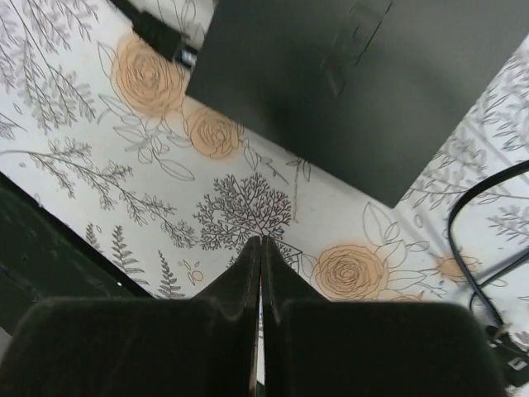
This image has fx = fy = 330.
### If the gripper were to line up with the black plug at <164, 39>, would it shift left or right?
left

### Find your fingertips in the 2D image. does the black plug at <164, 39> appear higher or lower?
higher

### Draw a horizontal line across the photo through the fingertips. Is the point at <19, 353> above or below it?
below

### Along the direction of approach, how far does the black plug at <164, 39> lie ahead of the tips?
2.7 inches

